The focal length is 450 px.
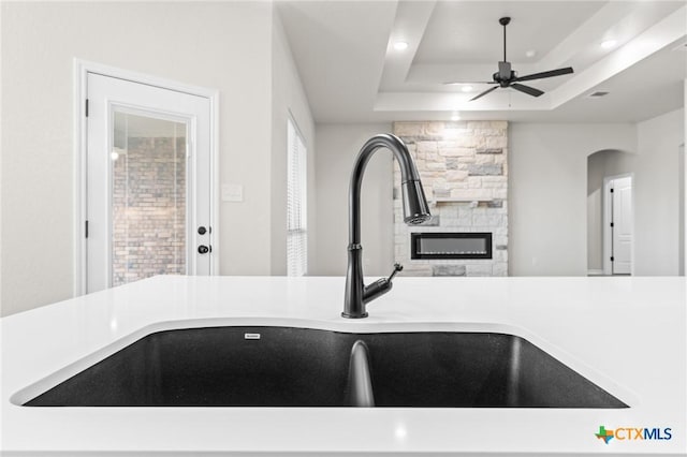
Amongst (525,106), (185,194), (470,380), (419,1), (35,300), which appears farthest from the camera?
(525,106)

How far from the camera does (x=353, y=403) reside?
0.73 meters

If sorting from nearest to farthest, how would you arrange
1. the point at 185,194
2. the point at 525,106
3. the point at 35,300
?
the point at 35,300
the point at 185,194
the point at 525,106

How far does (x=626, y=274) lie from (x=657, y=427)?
9.60m

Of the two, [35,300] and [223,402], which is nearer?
[223,402]

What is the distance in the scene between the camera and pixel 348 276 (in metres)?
0.87

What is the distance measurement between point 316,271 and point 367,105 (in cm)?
255

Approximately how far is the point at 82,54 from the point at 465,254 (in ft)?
18.2

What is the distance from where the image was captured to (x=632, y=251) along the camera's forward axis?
689cm

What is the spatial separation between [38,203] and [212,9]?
62.6 inches

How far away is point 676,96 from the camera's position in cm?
545

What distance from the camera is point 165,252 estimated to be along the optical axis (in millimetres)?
2807

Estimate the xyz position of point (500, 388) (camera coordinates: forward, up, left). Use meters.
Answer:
(0.84, -0.30, -0.30)

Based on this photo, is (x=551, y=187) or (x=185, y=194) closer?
(x=185, y=194)

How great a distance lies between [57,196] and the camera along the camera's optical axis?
240 cm

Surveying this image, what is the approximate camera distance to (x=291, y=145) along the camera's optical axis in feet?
14.2

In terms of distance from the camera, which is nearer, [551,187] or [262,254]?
[262,254]

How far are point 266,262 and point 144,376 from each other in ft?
7.13

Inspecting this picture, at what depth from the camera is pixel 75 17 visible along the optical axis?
2.50 m

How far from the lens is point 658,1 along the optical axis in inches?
138

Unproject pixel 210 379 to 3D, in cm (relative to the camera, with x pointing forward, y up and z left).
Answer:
(86, -29, 26)

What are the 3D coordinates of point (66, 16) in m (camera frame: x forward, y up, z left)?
(2.46, 1.17, 1.53)

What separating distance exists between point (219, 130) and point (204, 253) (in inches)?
32.0
